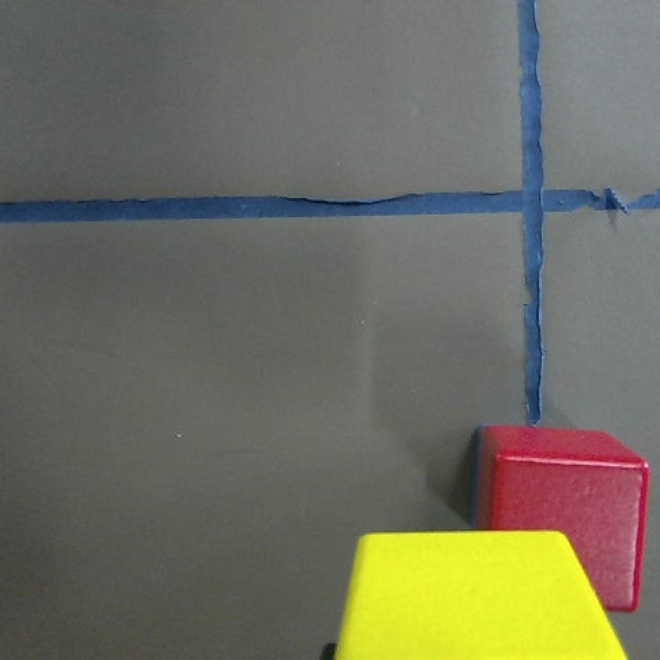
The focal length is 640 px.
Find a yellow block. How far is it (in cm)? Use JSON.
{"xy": [498, 598], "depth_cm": 14.1}
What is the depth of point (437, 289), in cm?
29.9
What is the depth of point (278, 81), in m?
0.295
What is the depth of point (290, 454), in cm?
30.1
